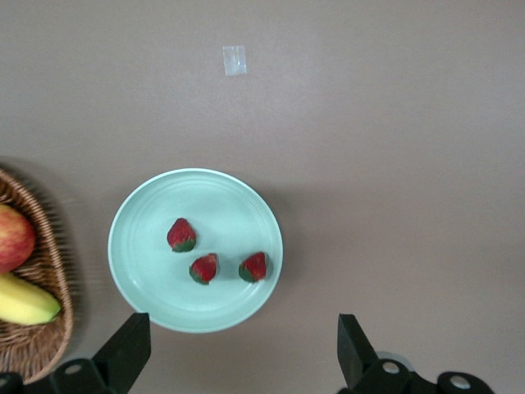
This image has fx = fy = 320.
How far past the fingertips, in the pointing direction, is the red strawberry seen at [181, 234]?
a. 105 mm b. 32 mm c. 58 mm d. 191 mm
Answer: d
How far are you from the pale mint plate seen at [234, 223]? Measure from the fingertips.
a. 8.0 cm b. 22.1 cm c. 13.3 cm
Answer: b
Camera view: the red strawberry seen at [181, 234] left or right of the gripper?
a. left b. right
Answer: a
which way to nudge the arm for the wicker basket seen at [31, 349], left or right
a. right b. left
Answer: b
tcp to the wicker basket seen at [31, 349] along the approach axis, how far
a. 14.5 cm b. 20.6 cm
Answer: b
